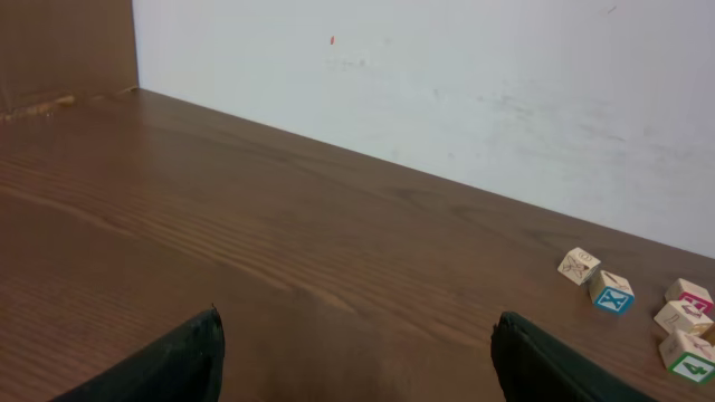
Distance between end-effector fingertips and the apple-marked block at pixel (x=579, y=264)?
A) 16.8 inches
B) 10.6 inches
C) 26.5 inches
A)
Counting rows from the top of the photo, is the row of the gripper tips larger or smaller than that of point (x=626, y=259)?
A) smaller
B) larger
B)
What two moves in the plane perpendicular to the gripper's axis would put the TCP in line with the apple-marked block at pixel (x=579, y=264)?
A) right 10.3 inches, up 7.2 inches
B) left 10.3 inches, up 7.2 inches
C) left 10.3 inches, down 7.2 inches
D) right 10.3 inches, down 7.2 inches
D)
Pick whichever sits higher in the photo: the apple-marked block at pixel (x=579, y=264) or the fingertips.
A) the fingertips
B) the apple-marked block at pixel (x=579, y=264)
B)
